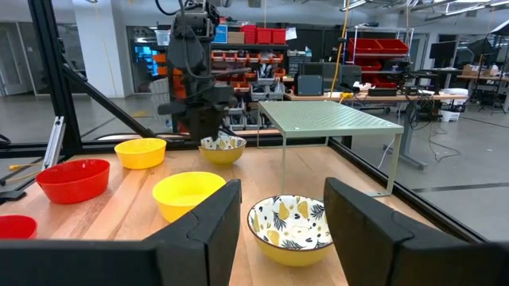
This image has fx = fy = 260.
Input: Does the TCP fall short of the patterned bowl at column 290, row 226 after 9.9 cm along its heading? Return a boolean.
Output: true
Input: In this wrist-cam shot, is the patterned bowl on the left or the right side of the fingers?
Output: right
